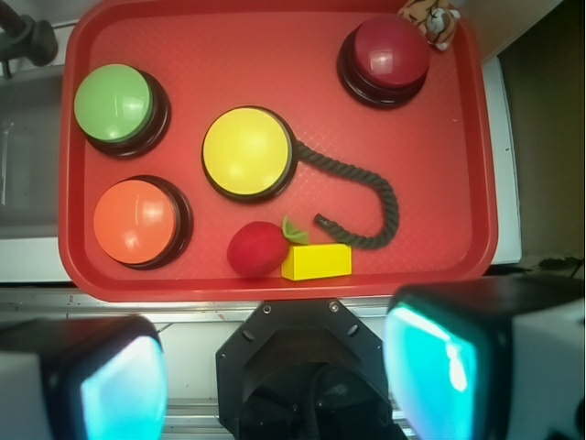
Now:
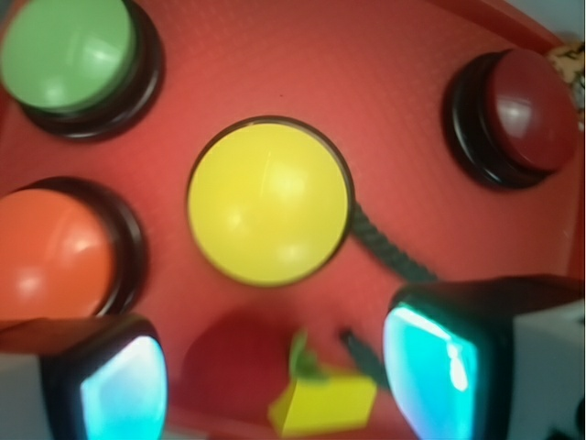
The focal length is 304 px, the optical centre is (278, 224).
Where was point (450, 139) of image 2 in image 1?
[348, 89]
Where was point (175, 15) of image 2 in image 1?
[165, 70]
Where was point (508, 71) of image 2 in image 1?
[364, 37]
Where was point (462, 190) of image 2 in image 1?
[366, 116]
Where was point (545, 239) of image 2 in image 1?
[437, 130]
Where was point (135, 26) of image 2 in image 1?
[148, 83]
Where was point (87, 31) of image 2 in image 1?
[125, 93]
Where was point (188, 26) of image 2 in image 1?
[175, 74]
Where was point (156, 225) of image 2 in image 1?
[190, 190]
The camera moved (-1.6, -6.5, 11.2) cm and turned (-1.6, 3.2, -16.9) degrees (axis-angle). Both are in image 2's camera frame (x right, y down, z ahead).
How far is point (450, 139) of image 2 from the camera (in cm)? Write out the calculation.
In image 1: (348, 89)
Lens distortion: small
Without the rotation = (348, 89) rotated by (1.6, -3.2, 16.9) degrees = (368, 105)
Shift in x = 368 - 450 = -82 px
Pixels from centre = 368 - 278 = 90 px
Depth = (focal length · move right - pixels from centre · move ahead) / shift = (304 · (-1.6) - 90 · 11.2) / (-82) = (-486.4 - 1008) / (-82) = -1494.4 / (-82) = 18.2 cm
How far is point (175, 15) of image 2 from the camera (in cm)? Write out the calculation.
In image 1: (165, 70)
Lens distortion: too large to triangulate
Estimated depth ≈ 16.6 cm
